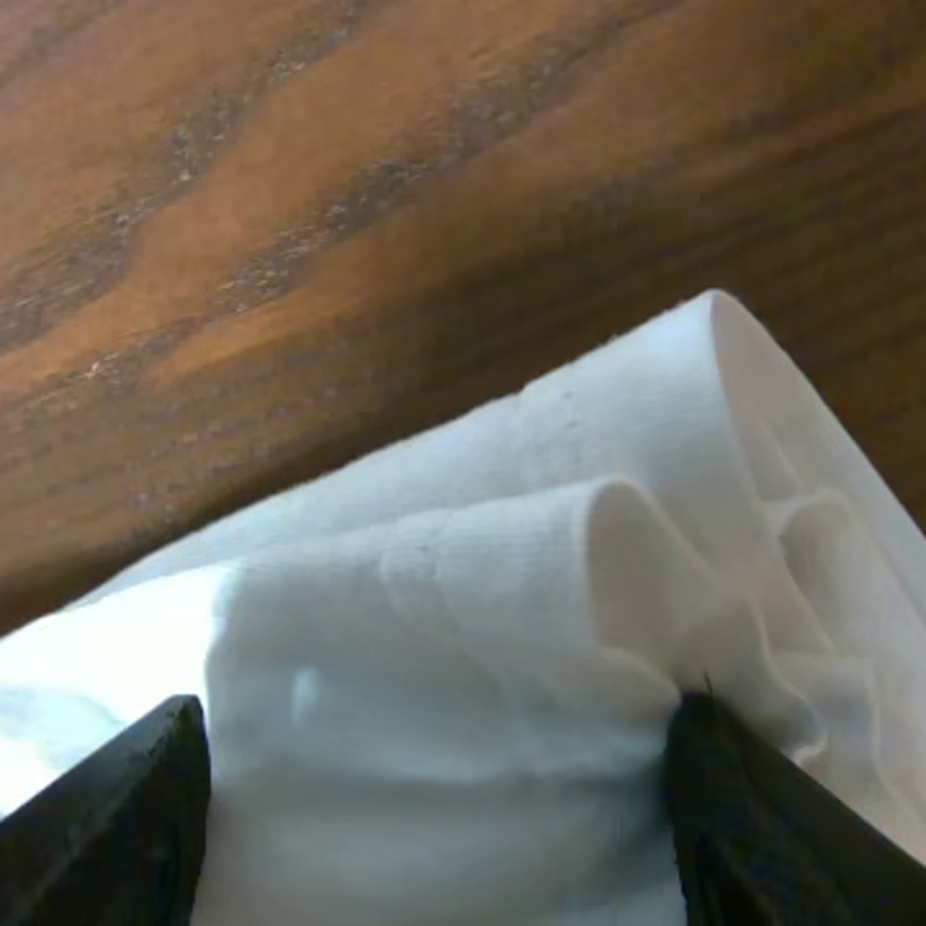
Query: My camera shows the white cloth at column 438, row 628; should I move up or down in this frame to point straight at it?
Result: Up.
Query: At what distance from the camera does the white cloth appear?
Result: The white cloth sits about 9 centimetres away.
